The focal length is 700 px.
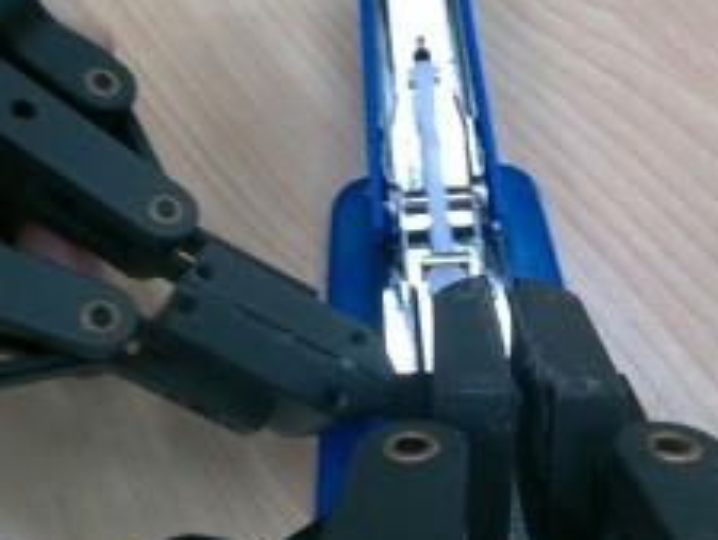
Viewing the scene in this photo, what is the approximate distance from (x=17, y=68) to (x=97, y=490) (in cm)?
8.2

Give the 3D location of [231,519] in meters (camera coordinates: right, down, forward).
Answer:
(-0.025, 0.049, 0.139)

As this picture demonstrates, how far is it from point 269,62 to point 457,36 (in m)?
0.070

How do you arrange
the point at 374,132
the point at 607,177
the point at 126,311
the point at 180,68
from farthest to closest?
the point at 180,68 > the point at 607,177 > the point at 374,132 > the point at 126,311

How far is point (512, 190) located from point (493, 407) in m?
0.091

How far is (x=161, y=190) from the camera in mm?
111

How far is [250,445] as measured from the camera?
0.146 metres

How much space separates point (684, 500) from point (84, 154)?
0.304 feet

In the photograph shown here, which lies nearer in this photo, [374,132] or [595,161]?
[374,132]

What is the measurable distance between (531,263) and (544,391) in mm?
65

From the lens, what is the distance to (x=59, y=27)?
4.46 inches

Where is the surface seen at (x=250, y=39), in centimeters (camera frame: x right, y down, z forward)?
(-3.1, -6.7, 21.0)

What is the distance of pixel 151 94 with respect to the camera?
0.203 meters

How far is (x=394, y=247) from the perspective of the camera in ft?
0.403

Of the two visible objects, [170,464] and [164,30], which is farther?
[164,30]

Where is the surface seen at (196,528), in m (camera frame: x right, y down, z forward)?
(-0.032, 0.051, 0.139)

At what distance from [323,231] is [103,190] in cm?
7.0

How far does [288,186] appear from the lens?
0.590ft

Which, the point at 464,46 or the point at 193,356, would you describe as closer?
the point at 193,356

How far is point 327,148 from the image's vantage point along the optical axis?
0.185 m

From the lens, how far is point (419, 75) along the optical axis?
149 millimetres

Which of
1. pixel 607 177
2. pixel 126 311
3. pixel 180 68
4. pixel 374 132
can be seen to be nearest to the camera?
pixel 126 311

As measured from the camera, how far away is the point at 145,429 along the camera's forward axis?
0.151 meters
